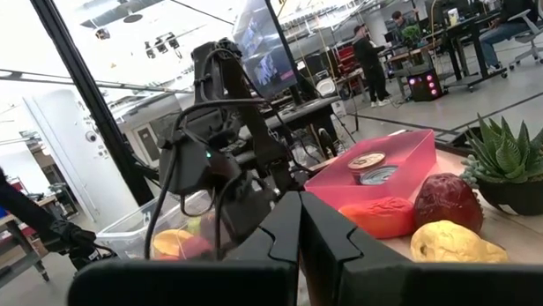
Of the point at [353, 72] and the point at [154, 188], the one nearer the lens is the point at [154, 188].
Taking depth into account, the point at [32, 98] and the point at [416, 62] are 5.2 metres apart.
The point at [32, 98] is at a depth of 3.4 metres.
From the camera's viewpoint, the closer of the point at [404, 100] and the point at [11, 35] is the point at [11, 35].
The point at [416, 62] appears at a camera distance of 4.4 metres.
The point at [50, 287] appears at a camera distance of 3.0 metres.
